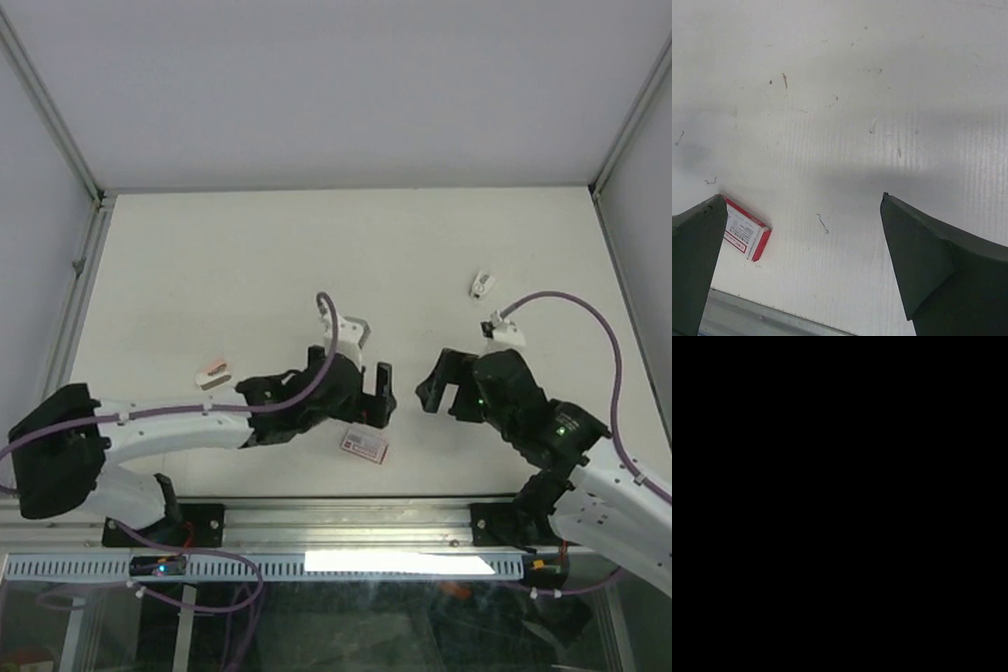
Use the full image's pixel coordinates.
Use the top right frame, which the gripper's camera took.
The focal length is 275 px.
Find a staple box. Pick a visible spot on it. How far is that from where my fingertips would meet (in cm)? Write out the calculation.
Where the fingertips would meet: at (804, 201), depth ≈ 14.9 cm
Staple box: at (747, 239), depth ≈ 27.6 cm
Ahead = object depth - fingertip depth = 27.6 - 14.9 = 12.7 cm
Right of the fingertips ≈ -5.8 cm
Down from the fingertips ≈ 5.3 cm
Distance = √(ahead² + right² + down²) = √(12.7² + (-5.8)² + 5.3²) = 14.9 cm
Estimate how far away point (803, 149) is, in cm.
26.1
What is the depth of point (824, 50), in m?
0.246
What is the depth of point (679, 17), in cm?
32.0
